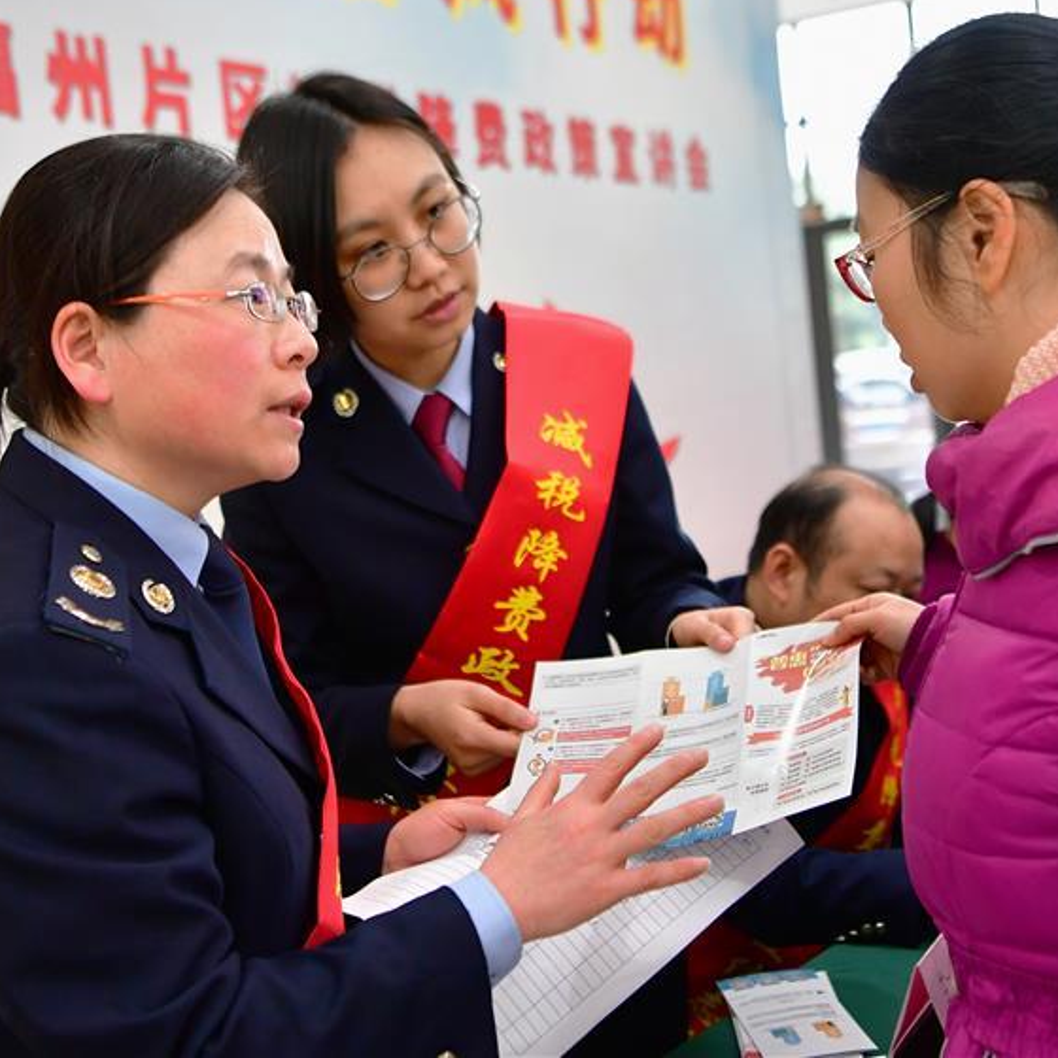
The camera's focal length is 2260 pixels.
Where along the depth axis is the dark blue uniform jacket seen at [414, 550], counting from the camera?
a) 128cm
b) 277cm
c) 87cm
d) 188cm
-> d
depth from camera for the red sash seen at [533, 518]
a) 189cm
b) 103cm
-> a
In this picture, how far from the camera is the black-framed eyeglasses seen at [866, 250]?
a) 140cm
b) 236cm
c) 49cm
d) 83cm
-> a
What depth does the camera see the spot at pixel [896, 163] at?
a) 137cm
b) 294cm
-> a
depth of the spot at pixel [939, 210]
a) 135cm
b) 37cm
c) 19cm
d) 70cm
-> a
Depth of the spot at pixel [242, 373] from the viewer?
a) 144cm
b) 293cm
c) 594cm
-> a
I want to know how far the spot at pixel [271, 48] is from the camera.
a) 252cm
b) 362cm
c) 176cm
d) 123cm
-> a
